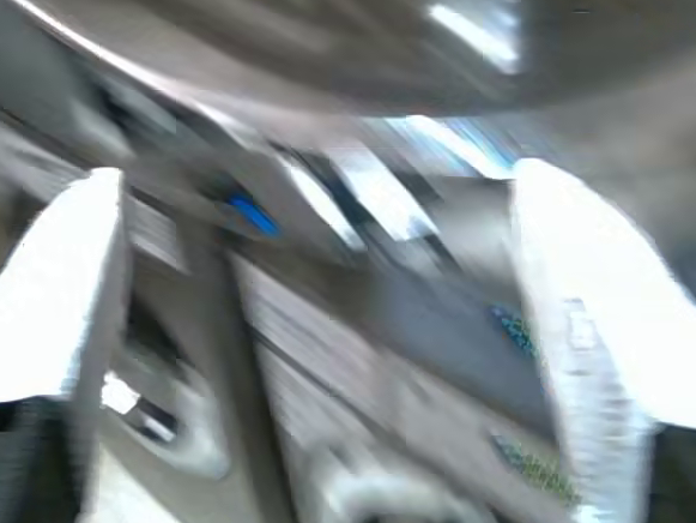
Range to the spot at pixel column 434, row 491 (inches)? 29.7 inches
Estimate the distance that separates the spot at pixel column 434, row 491 and the spot at pixel column 262, row 446. Answer in inches. 16.7 inches
How much distance separates the camera from the spot at pixel column 262, row 446 (inches)? 44.3 inches
